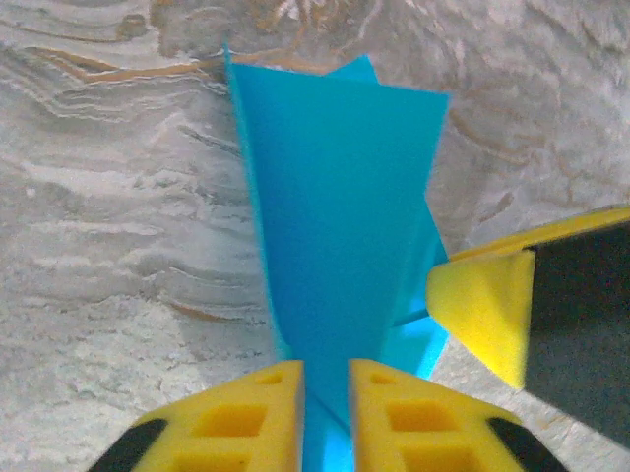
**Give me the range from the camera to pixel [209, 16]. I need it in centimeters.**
I'd estimate 12.4 cm.

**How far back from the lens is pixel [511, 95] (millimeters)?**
Its depth is about 180 mm.

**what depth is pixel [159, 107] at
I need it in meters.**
That's 0.119 m.

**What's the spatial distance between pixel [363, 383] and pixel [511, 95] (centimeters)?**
I get 16.3 cm.

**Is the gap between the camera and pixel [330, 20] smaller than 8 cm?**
no

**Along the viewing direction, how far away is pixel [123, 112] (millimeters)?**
Approximately 115 mm.

